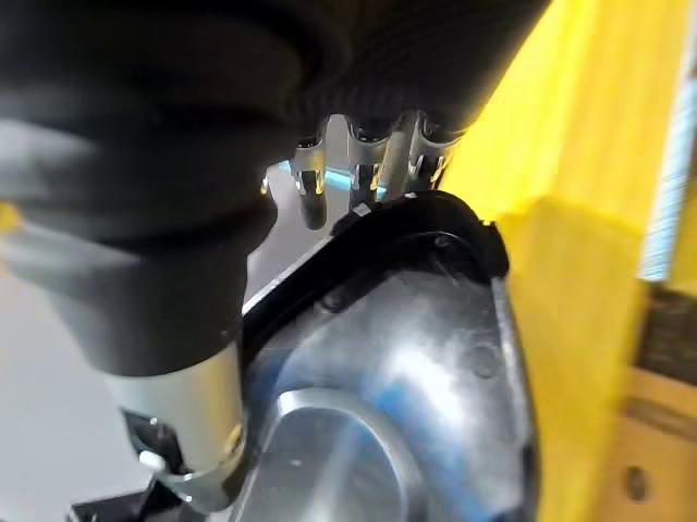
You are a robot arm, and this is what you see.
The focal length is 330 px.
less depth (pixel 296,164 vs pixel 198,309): pixel 198,309
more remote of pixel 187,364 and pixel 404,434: pixel 404,434
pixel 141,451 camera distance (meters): 0.087
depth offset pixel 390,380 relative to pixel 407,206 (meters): 0.024
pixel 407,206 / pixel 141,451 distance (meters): 0.124
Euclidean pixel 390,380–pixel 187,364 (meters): 0.112
